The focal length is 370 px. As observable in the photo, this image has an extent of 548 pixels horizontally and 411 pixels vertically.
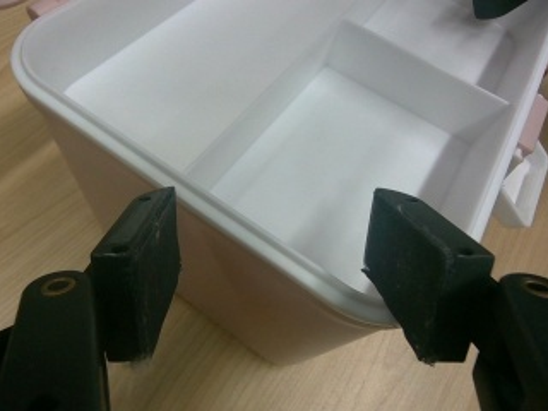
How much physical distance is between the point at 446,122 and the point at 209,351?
6.98 inches

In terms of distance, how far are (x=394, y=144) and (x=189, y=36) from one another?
0.405 feet

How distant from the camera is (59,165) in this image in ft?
0.79

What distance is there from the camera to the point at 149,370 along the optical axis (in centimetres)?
19.1

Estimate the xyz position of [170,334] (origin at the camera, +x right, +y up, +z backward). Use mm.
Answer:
(-58, -72, -202)

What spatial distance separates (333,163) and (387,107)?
5.3cm

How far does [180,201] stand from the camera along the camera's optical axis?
0.10 metres

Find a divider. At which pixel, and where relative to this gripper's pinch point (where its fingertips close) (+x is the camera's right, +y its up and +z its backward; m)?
(427, 77), offset (0.079, 0.073, -0.083)

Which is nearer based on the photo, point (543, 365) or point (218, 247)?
point (543, 365)

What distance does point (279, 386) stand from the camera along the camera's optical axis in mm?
201

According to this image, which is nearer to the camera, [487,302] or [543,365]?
[543,365]

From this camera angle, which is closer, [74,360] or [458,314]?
[74,360]

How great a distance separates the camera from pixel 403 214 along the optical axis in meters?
0.09

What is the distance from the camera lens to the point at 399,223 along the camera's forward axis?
3.59 inches

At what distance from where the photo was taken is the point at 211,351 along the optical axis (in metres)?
0.20

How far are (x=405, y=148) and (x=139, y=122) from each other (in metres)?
0.13

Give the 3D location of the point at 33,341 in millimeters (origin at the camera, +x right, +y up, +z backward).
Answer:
(-37, -21, -53)

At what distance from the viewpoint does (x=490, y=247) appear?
0.27m
